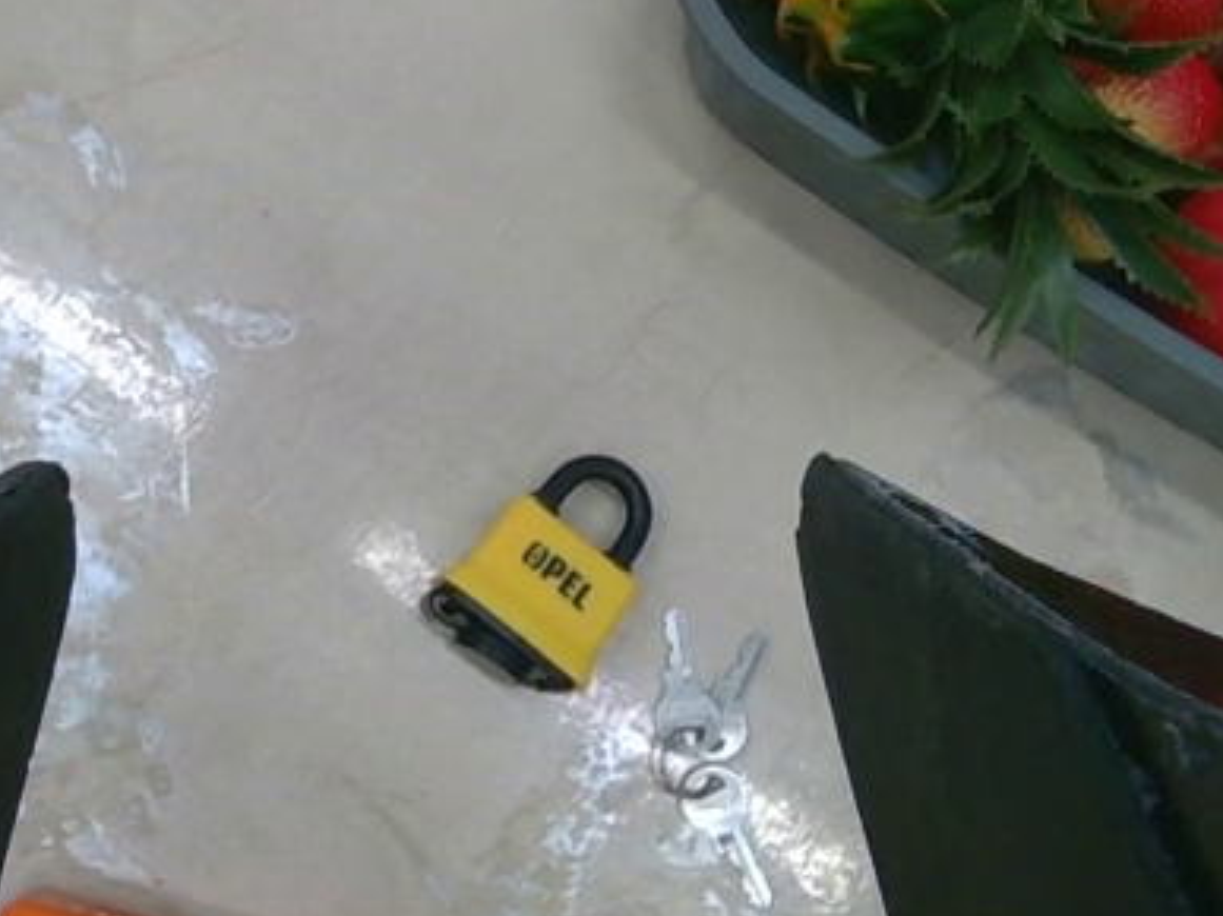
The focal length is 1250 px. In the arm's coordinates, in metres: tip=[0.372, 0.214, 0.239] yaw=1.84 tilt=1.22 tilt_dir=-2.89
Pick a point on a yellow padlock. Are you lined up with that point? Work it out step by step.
Yellow padlock: pixel (545, 579)
Going straight down, the gripper lands at: (408, 656)
Offset right in the picture ~ 0.036 m
Offset up in the picture ~ 0.018 m
Picture right, in the arm's axes = (cos(yaw), sin(yaw)) = (cos(1.84), sin(1.84)) = (-0.266, 0.964)
Picture up, in the arm's axes = (-sin(yaw), cos(yaw)) = (-0.964, -0.266)
Move = offset right * picture right + offset up * picture up = 0.036 * (-0.266, 0.964) + 0.018 * (-0.964, -0.266) = (-0.027, 0.030) m
New position = tip + move = (0.372, 0.214) + (-0.027, 0.030) = (0.345, 0.244) m
Distance to move = sqrt((-0.027)**2 + 0.030**2) = 0.040 m
Lined up (within 0.02 m)? 0.040 >= 0.02, so no
